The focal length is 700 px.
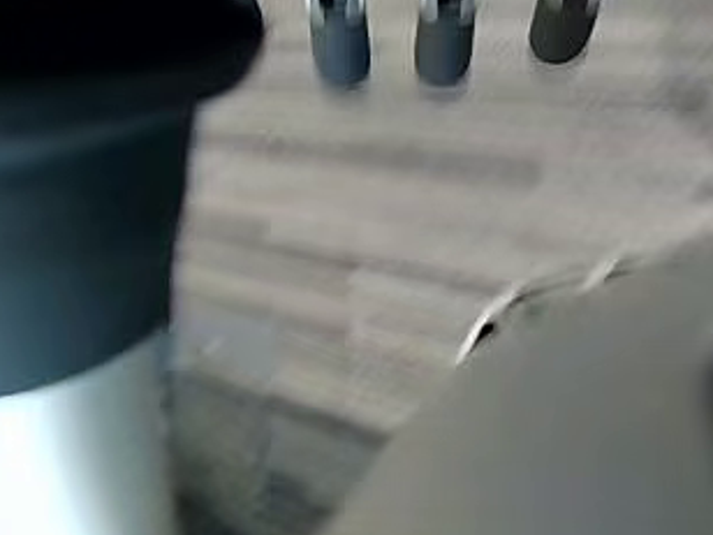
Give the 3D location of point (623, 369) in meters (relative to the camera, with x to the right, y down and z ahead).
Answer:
(0.052, 0.020, 0.132)

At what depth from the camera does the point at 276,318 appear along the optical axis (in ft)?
2.833

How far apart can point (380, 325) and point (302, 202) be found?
0.579 feet

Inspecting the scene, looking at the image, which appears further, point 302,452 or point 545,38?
point 302,452

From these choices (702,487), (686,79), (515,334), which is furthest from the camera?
(686,79)

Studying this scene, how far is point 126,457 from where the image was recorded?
0.236 feet

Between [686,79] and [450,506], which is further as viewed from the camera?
[686,79]

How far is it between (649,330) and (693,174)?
504 mm

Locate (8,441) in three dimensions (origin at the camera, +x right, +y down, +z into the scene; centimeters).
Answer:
(-3.1, 1.6, 6.6)

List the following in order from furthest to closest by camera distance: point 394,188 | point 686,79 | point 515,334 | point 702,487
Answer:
point 394,188, point 686,79, point 515,334, point 702,487

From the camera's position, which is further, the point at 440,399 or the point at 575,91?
the point at 575,91

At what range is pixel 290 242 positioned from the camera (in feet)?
2.778

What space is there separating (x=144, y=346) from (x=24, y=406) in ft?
0.037

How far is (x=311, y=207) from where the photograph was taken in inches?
32.61

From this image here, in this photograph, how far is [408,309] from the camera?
762mm

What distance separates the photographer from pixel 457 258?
72.5 centimetres

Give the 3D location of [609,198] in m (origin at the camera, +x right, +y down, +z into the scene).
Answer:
(0.232, -0.064, 0.625)

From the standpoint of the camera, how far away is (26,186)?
55mm

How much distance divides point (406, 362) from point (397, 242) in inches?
5.21

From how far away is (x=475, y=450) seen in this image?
0.123 m

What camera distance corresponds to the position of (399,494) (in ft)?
0.395

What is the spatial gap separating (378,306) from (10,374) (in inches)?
28.42
